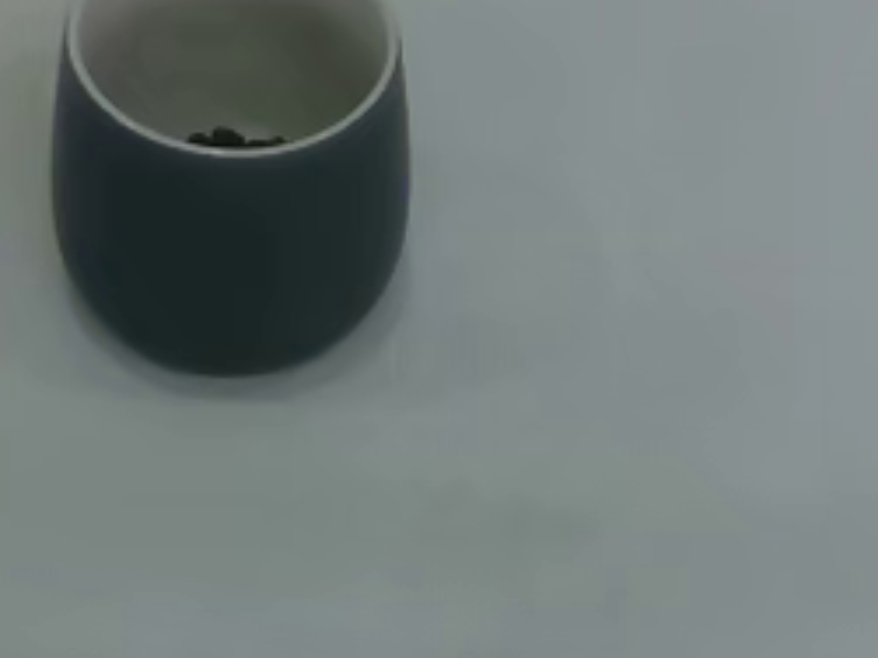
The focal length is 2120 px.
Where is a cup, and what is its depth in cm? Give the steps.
Position in the image: (232, 99)
Edge pixels: (54, 134), (407, 134)
Span in pixels = 407 - 54 = 353 px
Actual span ≈ 8.6 cm
Depth = focal length × actual span / span in pixels = 2120 × 8.6 / 353 = 51.6 cm
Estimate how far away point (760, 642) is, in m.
0.506
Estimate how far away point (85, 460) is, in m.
0.529
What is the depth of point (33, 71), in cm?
58.8
